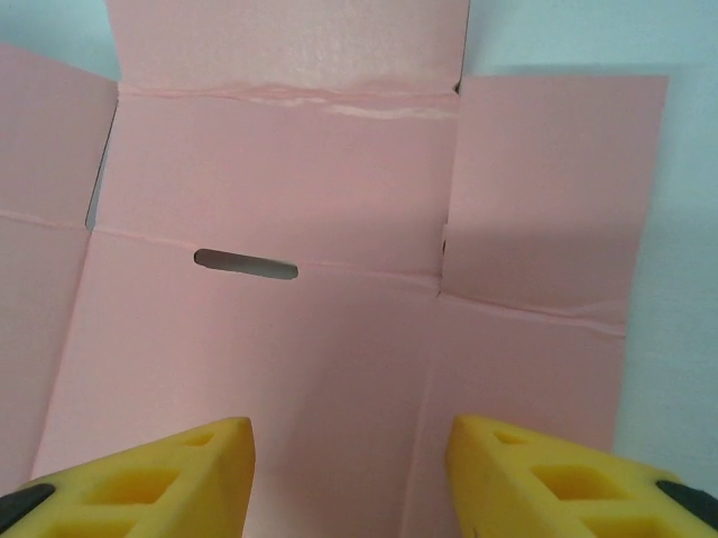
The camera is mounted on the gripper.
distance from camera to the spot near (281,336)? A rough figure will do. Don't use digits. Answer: One hundred four millimetres
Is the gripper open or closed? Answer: The gripper is open, with a gap between its two yellow fingers.
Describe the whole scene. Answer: A pink card sheet with fold lines, flaps and a rounded slot lies spread out on a pale bluish surface. Two yellow gripper fingers with cut-out holes reach in from the bottom corners, and nothing is held between them.
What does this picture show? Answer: It shows an unfolded piece of pink card, like a flattened box, lying on a pale surface beneath a gripper's yellow fingers.
